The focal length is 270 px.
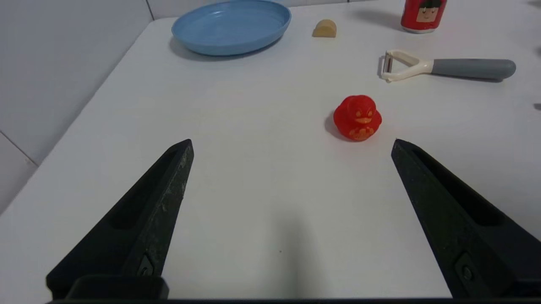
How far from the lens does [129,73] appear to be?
40.4 centimetres

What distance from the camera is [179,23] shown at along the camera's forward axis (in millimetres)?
462

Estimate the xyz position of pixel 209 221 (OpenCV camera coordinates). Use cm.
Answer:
(-4.8, 5.4, 21.7)

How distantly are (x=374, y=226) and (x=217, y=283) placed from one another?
12.0 centimetres

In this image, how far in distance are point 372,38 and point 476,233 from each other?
0.417 metres

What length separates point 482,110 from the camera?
0.932 feet

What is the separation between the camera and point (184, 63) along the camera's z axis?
41.0 cm

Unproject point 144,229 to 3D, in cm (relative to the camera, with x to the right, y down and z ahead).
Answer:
(-3.4, 2.0, 7.3)

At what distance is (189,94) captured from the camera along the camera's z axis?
349 millimetres

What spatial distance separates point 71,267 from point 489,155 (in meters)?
0.303

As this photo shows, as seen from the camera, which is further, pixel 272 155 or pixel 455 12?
pixel 455 12

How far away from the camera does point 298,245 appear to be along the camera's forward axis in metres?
0.197

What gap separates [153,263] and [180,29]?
1.522 feet

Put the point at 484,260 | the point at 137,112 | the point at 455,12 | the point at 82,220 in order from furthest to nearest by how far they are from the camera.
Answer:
the point at 455,12, the point at 137,112, the point at 82,220, the point at 484,260

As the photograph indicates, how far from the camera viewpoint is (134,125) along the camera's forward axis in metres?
0.312

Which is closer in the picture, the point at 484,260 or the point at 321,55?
the point at 484,260

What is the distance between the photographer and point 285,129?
0.287 metres

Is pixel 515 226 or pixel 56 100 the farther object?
pixel 56 100

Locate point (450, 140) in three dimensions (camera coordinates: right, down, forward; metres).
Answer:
(0.172, -0.013, 0.258)

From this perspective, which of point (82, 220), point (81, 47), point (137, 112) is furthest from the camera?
point (81, 47)

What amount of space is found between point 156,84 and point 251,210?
252 millimetres

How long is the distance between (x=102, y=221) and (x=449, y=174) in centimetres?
11.2

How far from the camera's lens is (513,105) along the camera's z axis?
0.286m
